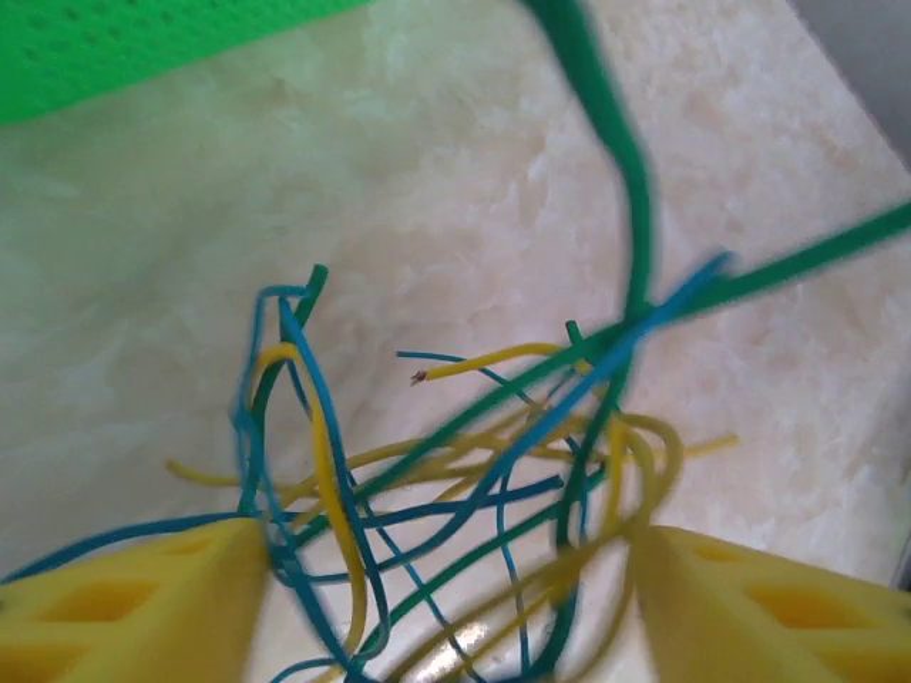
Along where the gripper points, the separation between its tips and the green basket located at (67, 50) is 9.2 centimeters.
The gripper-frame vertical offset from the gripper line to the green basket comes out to 7.8 centimeters up.
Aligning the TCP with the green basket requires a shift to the left.
